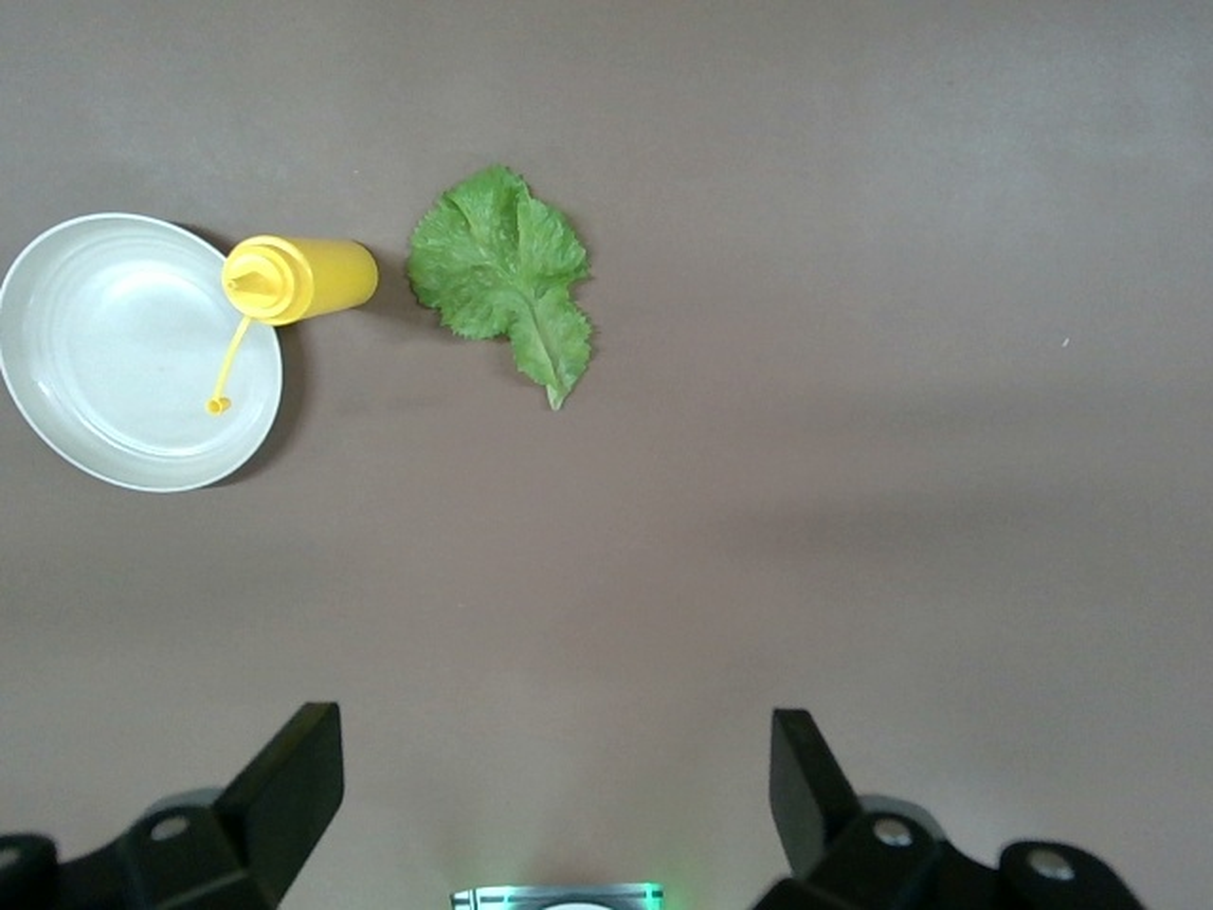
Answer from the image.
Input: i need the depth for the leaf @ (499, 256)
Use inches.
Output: 20.2
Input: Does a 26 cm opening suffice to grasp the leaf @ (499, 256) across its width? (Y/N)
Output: Y
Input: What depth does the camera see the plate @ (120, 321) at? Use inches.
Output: 20.8
